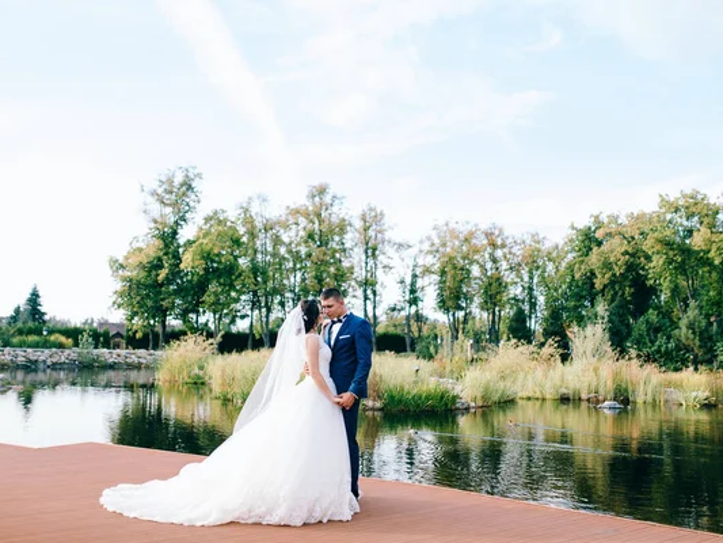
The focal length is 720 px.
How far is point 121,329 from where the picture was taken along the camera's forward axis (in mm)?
48156

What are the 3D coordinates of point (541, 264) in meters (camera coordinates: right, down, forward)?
(11.28, -0.47, 45.37)

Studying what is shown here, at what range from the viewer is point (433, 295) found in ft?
139

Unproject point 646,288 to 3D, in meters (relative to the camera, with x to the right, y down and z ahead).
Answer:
(16.06, 0.96, 41.01)

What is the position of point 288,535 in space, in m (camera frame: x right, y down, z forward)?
(-0.49, 1.75, 4.78)

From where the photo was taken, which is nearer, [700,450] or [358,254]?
[700,450]

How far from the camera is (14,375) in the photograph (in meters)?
25.3

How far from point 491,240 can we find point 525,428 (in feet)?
89.2

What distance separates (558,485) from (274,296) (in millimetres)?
32922

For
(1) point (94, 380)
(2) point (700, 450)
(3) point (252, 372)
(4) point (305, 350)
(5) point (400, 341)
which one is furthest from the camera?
(5) point (400, 341)

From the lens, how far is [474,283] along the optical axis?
41.1 m

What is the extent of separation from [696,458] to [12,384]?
18.1m

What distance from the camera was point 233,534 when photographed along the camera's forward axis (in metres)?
4.77

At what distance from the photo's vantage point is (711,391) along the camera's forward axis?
71.8 ft

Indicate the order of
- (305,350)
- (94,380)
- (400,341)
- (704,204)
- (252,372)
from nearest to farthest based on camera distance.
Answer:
(305,350) → (252,372) → (94,380) → (704,204) → (400,341)

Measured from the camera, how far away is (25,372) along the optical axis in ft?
88.9

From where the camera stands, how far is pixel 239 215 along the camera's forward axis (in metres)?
41.4

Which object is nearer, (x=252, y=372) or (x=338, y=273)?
(x=252, y=372)

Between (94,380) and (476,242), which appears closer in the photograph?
(94,380)

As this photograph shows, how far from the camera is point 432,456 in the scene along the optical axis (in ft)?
35.4

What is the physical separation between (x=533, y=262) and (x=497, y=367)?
22.6 m

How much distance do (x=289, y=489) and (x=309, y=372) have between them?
0.88 metres

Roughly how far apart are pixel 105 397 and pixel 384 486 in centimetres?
1358
